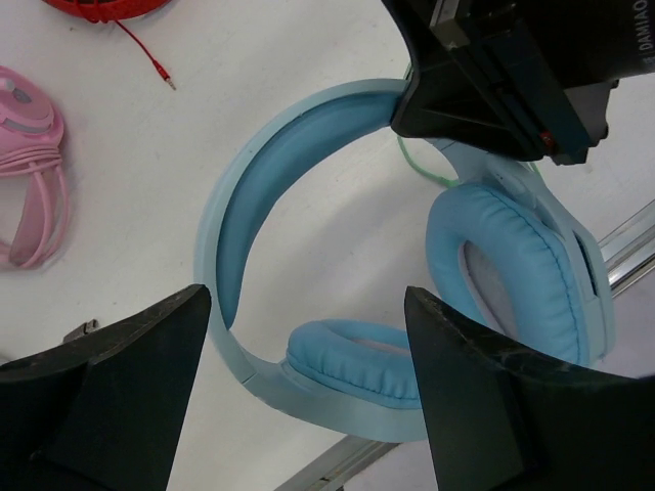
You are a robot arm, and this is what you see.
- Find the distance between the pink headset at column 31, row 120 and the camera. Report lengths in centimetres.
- Looks like 39.3 cm.
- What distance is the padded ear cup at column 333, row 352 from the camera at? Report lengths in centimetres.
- Somewhere near 19.7 cm.
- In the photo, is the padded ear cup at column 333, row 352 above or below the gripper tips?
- The padded ear cup at column 333, row 352 appears below the gripper tips in the photo.
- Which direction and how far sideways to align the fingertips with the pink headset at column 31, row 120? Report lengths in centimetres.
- It comes to 28.2 cm to the left.
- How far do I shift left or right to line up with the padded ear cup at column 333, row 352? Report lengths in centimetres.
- Roughly 1.2 cm to the right for the padded ear cup at column 333, row 352.
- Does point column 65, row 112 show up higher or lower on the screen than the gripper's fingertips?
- Point column 65, row 112 is higher in the shot.
